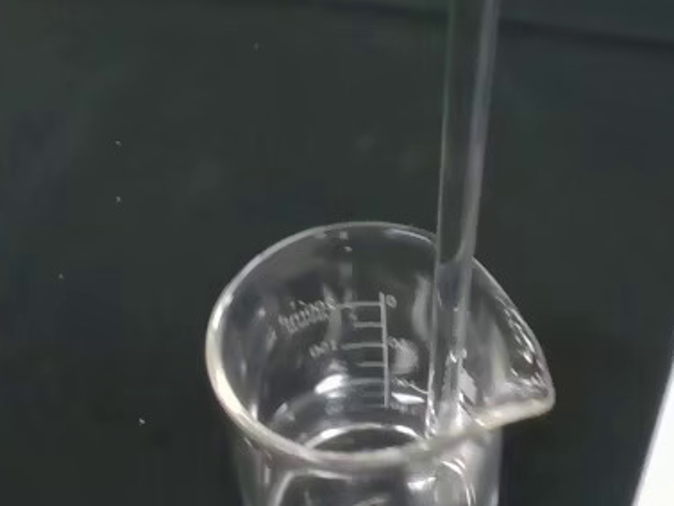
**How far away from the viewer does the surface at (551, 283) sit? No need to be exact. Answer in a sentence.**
The camera sees the surface at (551, 283) at a depth of 37 cm.

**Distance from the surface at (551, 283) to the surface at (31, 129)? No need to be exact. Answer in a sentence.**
Measured point to point, the surface at (31, 129) and the surface at (551, 283) are 21 cm apart.

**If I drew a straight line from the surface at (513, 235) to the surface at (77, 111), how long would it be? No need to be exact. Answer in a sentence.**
Measured point to point, the surface at (513, 235) and the surface at (77, 111) are 18 cm apart.

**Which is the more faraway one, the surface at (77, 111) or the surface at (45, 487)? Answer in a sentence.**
In this photo, of the surface at (77, 111) and the surface at (45, 487), the more distant one is the surface at (77, 111).

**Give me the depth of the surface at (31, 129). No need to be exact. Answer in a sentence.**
The camera sees the surface at (31, 129) at a depth of 44 cm.

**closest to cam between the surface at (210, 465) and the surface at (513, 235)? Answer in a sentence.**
Between the surface at (210, 465) and the surface at (513, 235), the lens is nearest to the surface at (210, 465).

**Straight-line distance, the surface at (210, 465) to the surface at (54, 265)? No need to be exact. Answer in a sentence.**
In the real scene, the surface at (210, 465) and the surface at (54, 265) are separated by 10 cm, point to point.

